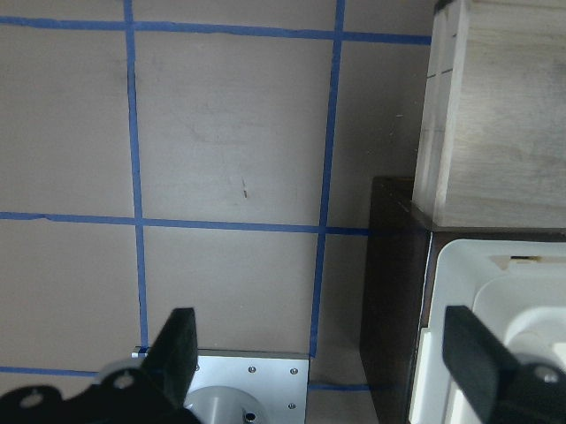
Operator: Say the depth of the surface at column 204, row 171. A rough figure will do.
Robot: 0.52m.
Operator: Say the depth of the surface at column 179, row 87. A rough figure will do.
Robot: 0.49m.
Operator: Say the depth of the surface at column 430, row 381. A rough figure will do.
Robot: 0.34m.
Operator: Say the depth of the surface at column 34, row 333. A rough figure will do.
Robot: 0.58m.
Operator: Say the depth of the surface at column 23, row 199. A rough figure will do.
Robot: 0.53m.
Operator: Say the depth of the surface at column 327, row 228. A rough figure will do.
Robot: 0.54m.
